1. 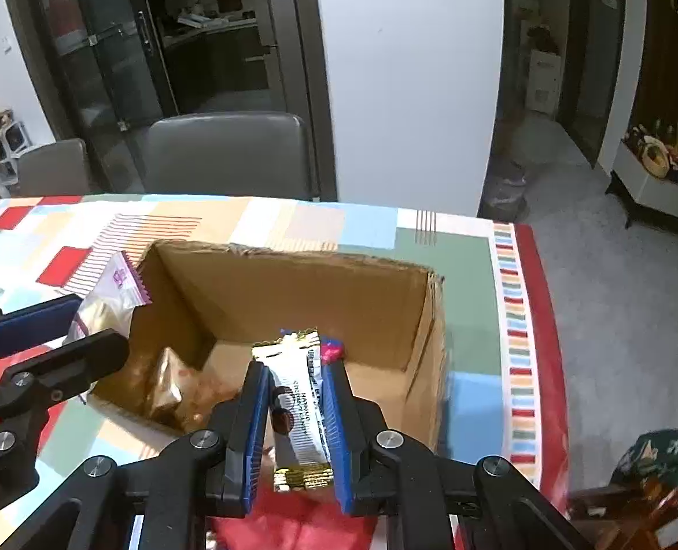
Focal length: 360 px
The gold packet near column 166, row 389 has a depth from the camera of 27.0 centimeters.
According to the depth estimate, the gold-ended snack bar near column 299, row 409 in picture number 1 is 11.4 centimeters from the camera.
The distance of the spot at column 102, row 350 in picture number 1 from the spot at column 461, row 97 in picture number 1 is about 126.8 centimeters.
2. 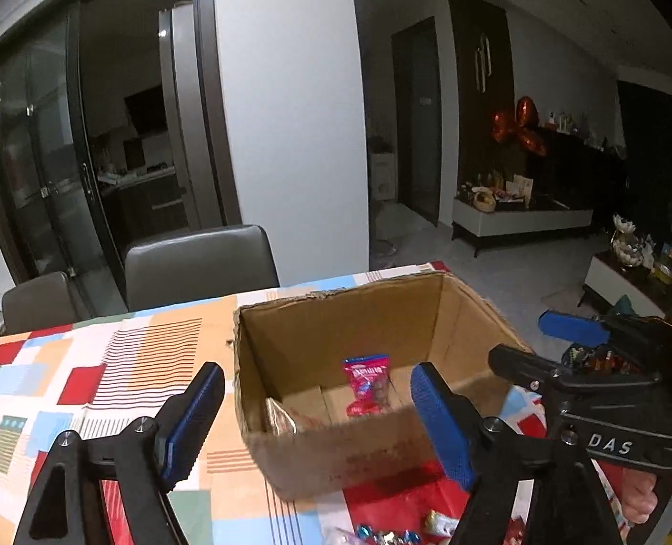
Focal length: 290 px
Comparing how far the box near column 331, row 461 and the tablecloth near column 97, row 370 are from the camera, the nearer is the box.
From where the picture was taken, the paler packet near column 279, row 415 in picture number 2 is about 25.0 centimeters away.
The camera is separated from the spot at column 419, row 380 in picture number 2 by 10.2 centimeters.
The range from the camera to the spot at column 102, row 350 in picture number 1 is 11.1 centimeters.
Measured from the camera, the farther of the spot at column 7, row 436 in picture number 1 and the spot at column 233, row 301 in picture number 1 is the spot at column 233, row 301 in picture number 1.
